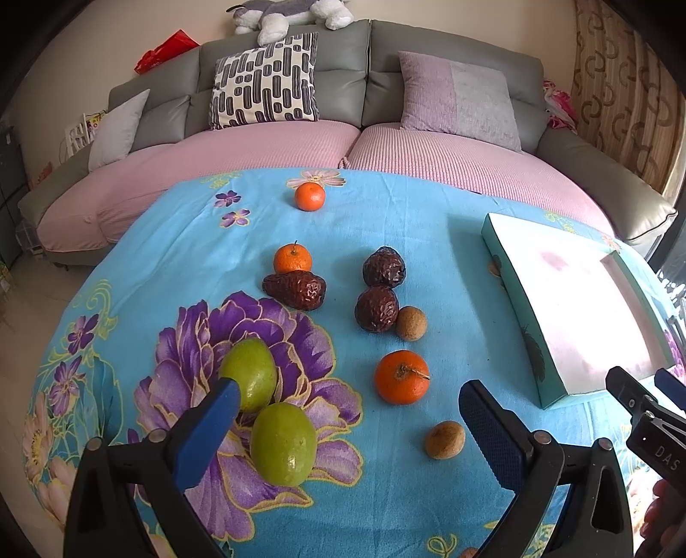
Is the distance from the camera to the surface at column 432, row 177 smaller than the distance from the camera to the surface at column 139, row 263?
nope
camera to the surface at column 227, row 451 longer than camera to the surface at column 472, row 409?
yep
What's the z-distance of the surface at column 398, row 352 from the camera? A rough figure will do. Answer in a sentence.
The z-distance from the camera to the surface at column 398, row 352 is 6 inches.
